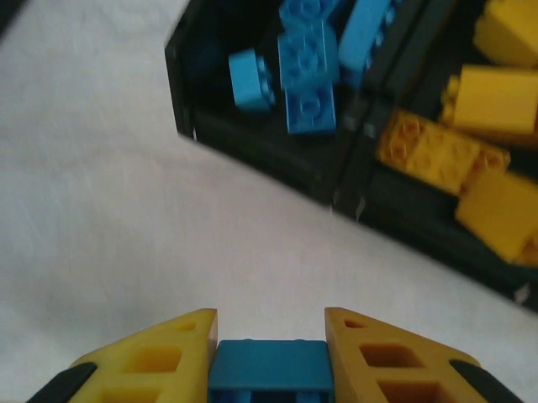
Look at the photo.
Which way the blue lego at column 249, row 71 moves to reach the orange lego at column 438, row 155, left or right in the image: right.
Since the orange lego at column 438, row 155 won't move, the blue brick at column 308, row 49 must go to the right in the image to meet it.
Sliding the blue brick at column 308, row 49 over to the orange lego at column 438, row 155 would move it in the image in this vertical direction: down.
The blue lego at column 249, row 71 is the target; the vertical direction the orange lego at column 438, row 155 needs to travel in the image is up.
